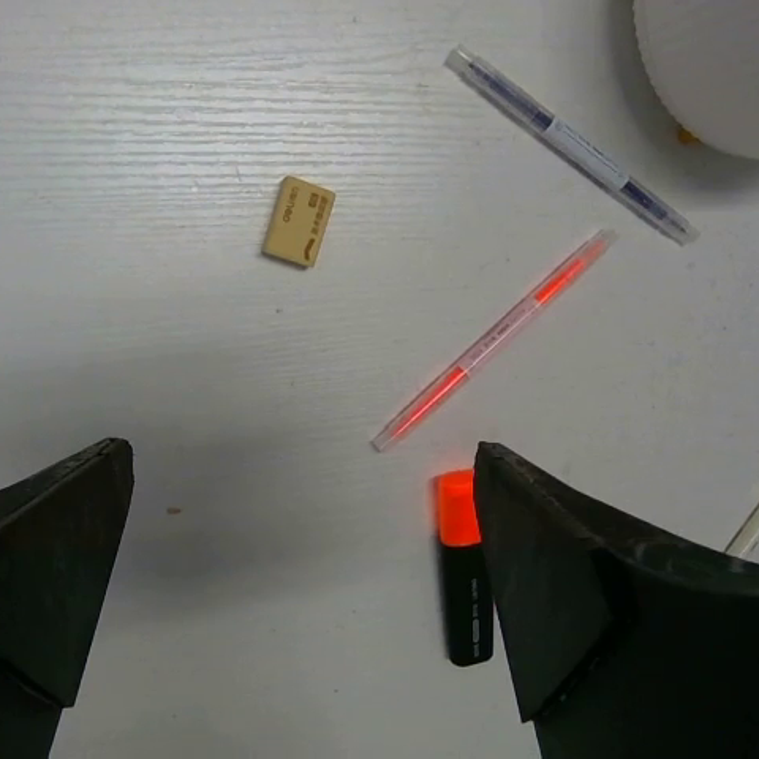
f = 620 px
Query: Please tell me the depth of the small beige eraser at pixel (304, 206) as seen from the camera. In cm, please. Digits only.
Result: 25.5
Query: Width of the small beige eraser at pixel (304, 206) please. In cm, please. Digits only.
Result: 2.2
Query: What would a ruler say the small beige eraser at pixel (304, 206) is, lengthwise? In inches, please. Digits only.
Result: 1.3
